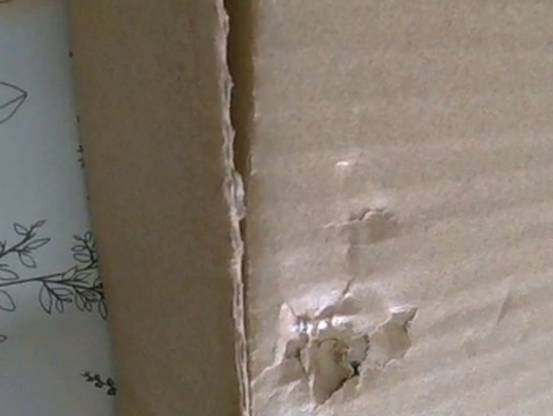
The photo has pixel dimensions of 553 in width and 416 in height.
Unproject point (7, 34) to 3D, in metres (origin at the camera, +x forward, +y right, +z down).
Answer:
(0.105, -0.046, -0.030)

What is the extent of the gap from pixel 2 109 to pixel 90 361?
51 millimetres

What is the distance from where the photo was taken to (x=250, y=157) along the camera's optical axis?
0.095 meters

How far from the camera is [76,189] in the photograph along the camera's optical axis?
0.116m

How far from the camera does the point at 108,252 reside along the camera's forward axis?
115 millimetres

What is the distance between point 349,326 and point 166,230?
1.64 inches

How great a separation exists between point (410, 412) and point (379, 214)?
0.050 meters

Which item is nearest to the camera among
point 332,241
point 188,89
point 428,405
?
point 188,89

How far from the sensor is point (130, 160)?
0.336 ft

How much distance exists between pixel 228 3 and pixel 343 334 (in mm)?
62

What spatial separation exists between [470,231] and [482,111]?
2.5 centimetres

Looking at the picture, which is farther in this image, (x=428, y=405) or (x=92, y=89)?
(x=428, y=405)

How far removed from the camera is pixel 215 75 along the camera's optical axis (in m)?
0.085

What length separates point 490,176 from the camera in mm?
134

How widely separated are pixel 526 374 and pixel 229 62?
12.1cm

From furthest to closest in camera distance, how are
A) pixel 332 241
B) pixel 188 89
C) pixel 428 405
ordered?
pixel 428 405 → pixel 332 241 → pixel 188 89

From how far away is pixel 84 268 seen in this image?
118 millimetres

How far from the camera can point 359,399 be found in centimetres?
12.4

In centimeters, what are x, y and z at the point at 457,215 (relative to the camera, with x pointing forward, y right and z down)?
(13.0, 3.7, 0.2)

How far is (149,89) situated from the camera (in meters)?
0.095

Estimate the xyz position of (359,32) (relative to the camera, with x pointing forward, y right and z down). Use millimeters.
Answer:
(104, 13, -28)

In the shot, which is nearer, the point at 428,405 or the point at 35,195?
the point at 35,195

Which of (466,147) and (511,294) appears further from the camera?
(511,294)
